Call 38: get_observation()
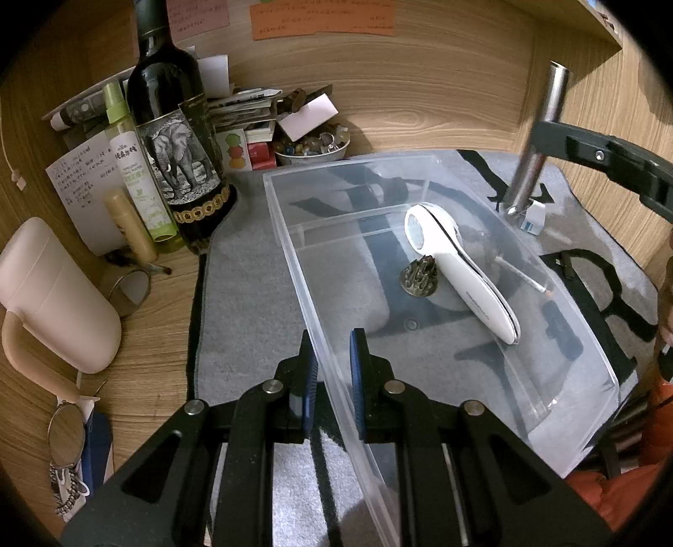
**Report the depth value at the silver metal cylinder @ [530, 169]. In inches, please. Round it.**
5 inches.

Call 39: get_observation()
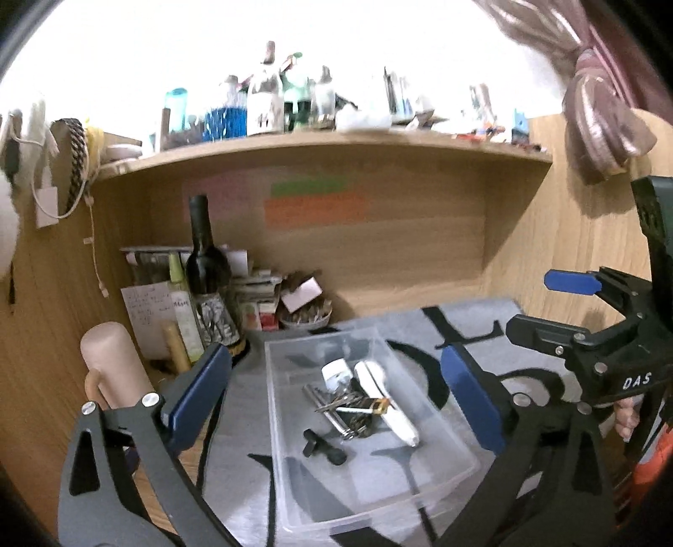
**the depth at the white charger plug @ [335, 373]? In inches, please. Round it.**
13 inches.

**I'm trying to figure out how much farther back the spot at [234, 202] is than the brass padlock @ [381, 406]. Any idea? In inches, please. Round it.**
8 inches.

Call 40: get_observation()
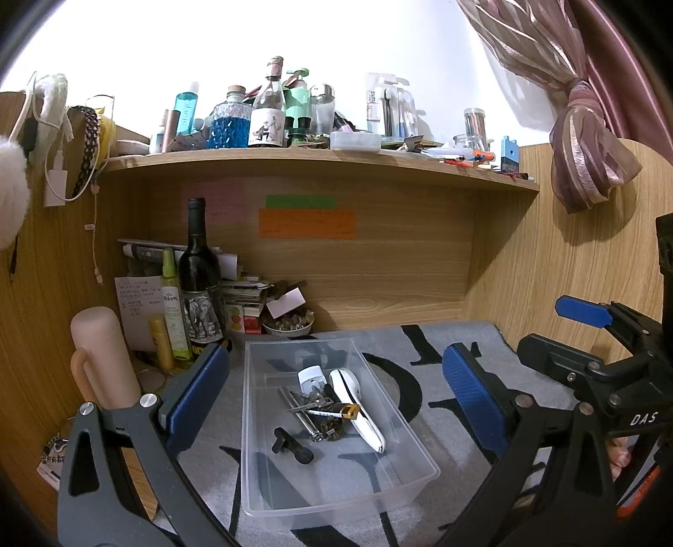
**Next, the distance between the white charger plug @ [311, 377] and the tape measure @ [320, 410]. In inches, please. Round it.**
2 inches.

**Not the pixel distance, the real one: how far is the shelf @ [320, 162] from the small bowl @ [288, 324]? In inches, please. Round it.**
12 inches.

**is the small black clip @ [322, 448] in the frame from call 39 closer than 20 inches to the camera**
Yes.

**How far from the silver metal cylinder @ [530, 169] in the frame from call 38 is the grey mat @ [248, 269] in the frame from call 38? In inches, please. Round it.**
9 inches.

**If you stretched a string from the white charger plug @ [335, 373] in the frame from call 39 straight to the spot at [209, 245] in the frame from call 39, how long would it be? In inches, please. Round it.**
10 inches.

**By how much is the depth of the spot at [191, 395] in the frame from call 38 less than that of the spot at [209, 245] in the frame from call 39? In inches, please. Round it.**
7 inches.

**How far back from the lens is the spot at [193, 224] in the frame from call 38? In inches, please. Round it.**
9 inches.

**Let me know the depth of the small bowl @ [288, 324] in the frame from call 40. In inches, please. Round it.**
19 inches.

